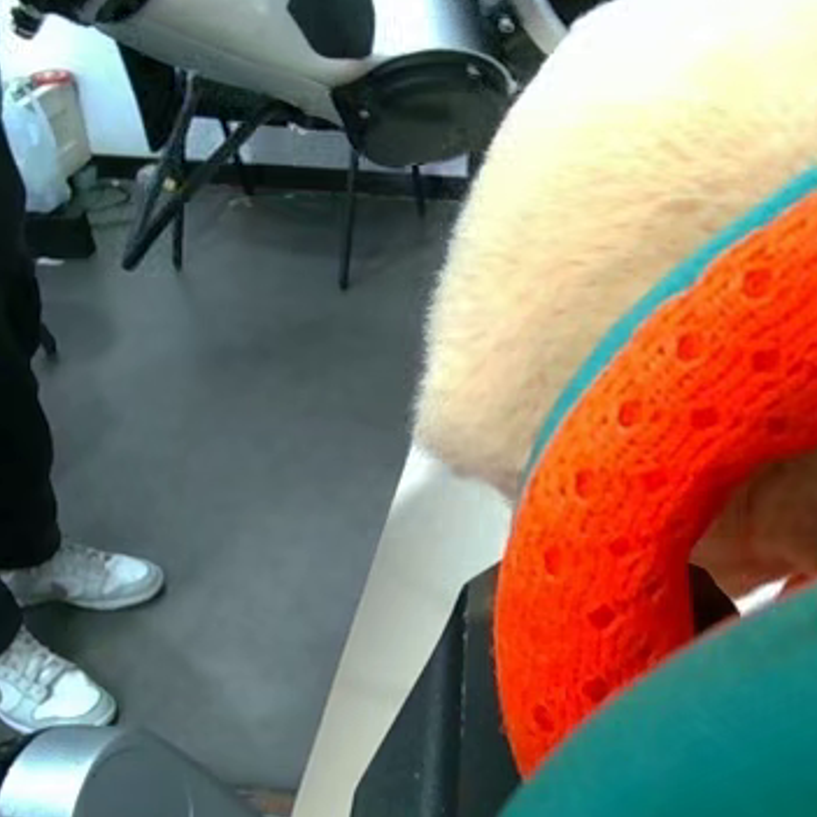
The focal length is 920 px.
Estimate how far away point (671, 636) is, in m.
0.062
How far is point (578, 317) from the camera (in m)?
0.090
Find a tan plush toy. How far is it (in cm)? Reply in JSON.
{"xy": [720, 80], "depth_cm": 8.6}
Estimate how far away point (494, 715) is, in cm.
6.7
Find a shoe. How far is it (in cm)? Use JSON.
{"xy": [33, 687], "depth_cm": 107.2}
